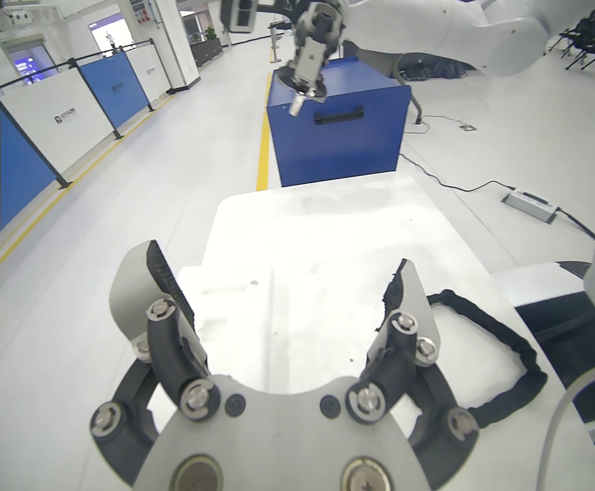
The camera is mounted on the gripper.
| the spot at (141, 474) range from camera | 4.5 centimeters |
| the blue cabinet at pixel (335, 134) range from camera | 66.5 centimeters |
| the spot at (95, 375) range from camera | 98.1 centimeters |
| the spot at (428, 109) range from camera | 240.7 centimeters |
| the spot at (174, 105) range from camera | 431.4 centimeters |
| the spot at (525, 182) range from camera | 142.4 centimeters |
